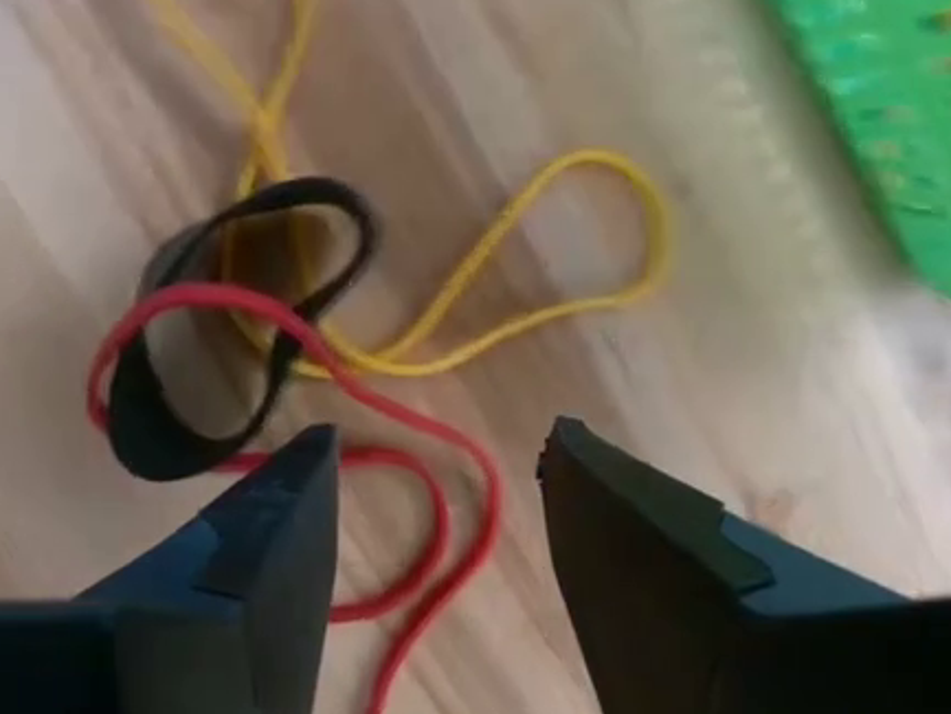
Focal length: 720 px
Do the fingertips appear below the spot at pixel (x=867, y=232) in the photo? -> Yes.
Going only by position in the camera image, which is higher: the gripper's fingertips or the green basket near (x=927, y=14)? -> In the camera image, the green basket near (x=927, y=14) appears higher than the gripper's fingertips.
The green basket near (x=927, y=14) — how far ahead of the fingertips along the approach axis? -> 2.0 cm along the approach axis.
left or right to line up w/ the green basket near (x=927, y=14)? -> Right!
